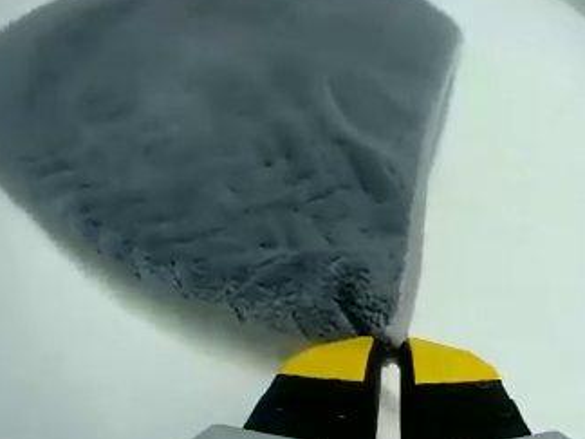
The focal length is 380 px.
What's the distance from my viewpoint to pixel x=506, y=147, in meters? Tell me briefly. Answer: The distance from the camera to pixel x=506, y=147 is 0.248 meters.
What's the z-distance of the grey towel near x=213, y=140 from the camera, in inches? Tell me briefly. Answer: The estimated depth of the grey towel near x=213, y=140 from the camera is 7.2 inches.
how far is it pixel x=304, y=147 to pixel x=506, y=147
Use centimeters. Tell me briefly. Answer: Pixel x=304, y=147 and pixel x=506, y=147 sit about 16.4 centimeters from each other.
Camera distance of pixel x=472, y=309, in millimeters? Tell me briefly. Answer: Relative to the camera, pixel x=472, y=309 sits at a depth of 171 millimeters.
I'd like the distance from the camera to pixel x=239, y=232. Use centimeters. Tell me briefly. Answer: Relative to the camera, pixel x=239, y=232 sits at a depth of 15.5 centimeters.
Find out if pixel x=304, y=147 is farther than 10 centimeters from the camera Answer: Yep.
